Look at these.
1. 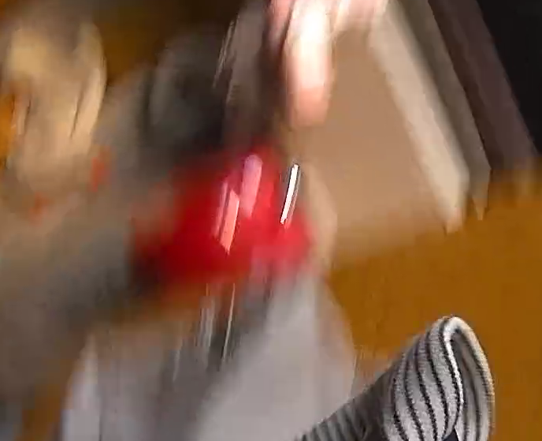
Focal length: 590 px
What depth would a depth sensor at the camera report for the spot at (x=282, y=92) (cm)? Approx. 90 centimeters
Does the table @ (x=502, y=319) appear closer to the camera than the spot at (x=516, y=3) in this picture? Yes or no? Yes
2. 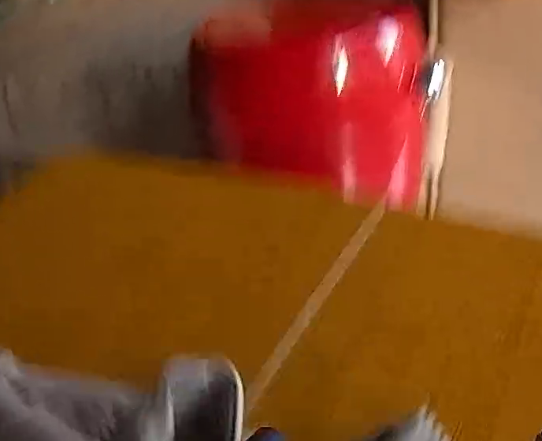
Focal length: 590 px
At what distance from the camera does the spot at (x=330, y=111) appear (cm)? Approx. 54 centimeters
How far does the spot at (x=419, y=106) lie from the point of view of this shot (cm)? Approx. 57 centimeters
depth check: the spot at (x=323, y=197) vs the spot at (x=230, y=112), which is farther The spot at (x=230, y=112)
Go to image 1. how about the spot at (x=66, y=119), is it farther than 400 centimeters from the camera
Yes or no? No
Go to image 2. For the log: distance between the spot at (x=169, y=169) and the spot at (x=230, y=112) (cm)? Approx. 19 centimeters
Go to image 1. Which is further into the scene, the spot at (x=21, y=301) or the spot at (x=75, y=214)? The spot at (x=75, y=214)
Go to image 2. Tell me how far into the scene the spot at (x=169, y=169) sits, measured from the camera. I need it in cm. Approx. 38 centimeters
